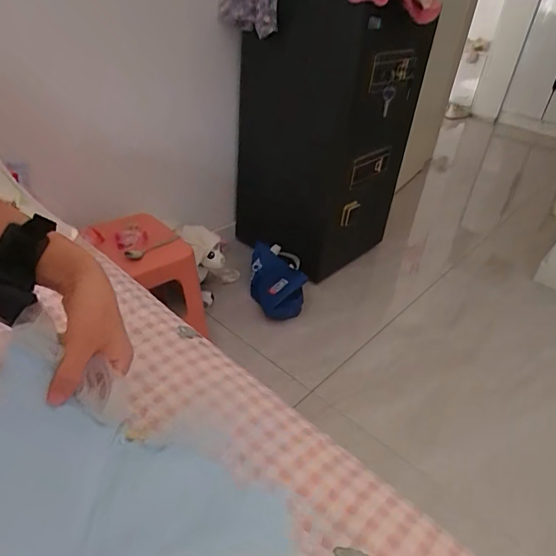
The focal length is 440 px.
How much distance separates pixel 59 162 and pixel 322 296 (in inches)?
45.99

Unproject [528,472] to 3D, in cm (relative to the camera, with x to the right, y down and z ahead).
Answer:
(60.0, 46.4, 105.1)

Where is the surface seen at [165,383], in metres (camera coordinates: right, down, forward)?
(-0.150, 0.140, 0.587)

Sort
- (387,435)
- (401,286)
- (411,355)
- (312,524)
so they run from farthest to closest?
(401,286)
(411,355)
(387,435)
(312,524)

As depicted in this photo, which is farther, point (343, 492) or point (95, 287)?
point (343, 492)

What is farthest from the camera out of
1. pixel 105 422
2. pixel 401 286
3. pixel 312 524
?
pixel 401 286

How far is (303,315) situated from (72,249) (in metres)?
1.114

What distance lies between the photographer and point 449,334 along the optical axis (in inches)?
58.24

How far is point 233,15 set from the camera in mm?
1190

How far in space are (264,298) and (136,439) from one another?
3.496 ft

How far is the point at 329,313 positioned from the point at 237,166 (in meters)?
0.671

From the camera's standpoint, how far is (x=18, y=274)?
0.405m

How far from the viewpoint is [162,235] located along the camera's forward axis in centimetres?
112.9

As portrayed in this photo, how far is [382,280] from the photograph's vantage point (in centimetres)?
173.1

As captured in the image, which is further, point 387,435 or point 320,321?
point 320,321

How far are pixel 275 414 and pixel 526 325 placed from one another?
1.347 metres

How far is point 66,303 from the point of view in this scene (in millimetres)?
407

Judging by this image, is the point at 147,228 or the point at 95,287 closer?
the point at 95,287

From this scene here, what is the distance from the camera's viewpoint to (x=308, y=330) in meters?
1.427

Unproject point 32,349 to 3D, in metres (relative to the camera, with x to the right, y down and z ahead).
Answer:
(-0.210, 0.061, 0.376)

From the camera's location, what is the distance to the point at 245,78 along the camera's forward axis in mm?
1410

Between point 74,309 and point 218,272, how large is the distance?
3.826 ft

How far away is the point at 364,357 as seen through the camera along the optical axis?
4.412 feet
